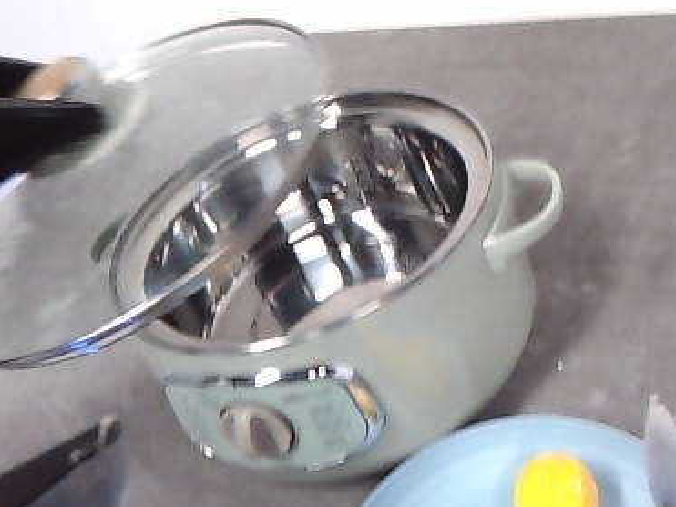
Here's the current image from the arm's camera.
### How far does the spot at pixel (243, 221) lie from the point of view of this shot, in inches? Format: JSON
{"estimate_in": 20.9}

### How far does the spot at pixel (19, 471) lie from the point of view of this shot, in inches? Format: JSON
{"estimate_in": 4.3}

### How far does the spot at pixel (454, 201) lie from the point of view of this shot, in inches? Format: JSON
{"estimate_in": 20.3}

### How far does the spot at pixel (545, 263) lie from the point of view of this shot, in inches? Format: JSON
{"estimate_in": 22.4}

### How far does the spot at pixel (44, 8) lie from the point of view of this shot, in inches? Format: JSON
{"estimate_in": 45.9}

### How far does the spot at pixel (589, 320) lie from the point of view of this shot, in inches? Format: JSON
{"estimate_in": 20.4}

